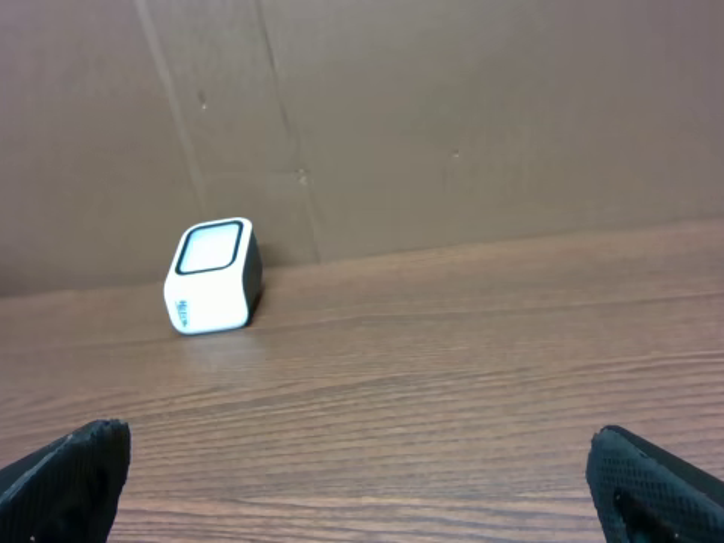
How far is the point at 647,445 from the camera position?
3.18 inches

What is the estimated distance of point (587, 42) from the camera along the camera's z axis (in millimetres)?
509

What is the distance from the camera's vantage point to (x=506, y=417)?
1.143 feet

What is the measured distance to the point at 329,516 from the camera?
11.87 inches

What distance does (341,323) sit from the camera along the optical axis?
1.664 ft

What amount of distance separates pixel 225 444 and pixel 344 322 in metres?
0.179

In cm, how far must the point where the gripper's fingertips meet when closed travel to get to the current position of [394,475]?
24.7

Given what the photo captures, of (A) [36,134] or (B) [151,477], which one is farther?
(A) [36,134]

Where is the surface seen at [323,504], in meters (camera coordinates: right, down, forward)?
(-0.024, 0.148, 0.310)

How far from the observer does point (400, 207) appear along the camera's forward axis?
61.7 cm

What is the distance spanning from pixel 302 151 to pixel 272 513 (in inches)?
16.61

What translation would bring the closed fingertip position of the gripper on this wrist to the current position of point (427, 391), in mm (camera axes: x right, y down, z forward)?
(53, 60, 293)

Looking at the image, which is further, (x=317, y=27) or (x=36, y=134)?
(x=36, y=134)

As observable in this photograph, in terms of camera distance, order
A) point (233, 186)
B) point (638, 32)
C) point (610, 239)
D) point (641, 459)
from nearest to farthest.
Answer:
point (641, 459)
point (638, 32)
point (610, 239)
point (233, 186)

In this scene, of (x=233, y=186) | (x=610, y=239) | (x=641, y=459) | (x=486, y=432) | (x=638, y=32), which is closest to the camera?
(x=641, y=459)

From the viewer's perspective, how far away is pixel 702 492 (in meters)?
0.066

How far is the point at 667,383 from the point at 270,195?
47.7cm

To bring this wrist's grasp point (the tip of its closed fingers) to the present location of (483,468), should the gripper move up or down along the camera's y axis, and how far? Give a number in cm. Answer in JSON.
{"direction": "down", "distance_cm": 9.1}

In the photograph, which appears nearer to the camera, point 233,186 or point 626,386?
point 626,386

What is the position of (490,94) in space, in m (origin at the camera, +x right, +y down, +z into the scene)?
(0.144, -0.198, 0.545)

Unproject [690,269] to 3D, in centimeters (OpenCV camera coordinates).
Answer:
(32.1, -0.2, 47.8)

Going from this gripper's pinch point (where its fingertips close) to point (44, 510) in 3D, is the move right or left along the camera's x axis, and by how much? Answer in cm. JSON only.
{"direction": "left", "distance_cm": 4.6}

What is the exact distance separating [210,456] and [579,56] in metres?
0.525

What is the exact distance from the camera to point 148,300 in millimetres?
653

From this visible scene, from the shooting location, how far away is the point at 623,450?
84 mm

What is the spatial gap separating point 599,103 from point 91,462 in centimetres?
58.5

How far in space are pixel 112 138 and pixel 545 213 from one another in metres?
0.562
